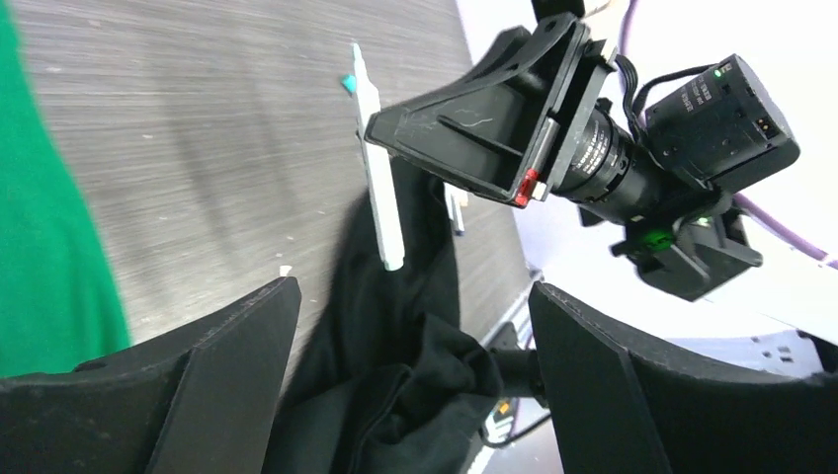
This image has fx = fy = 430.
Please find the distance between the white pen at pixel <368, 103> and the gripper's fingertips.
The straight-line distance between the gripper tips and the white pen at pixel <368, 103> is 10.8 cm.
Estimate the straight-line distance from the gripper tips to the green cloth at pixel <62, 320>.
Measured from the fingertips, the green cloth is 17.9 cm away.
